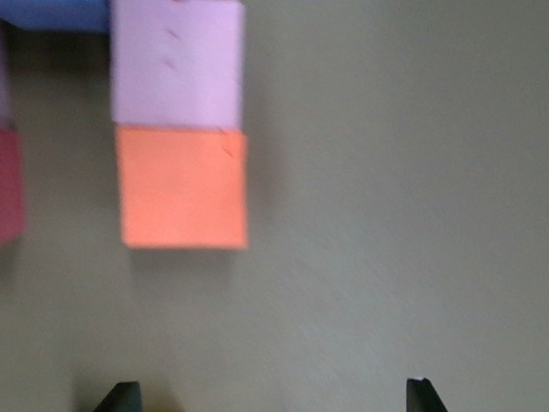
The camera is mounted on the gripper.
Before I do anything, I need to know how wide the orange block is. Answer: 6.0 cm
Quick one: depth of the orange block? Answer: 22.5 cm
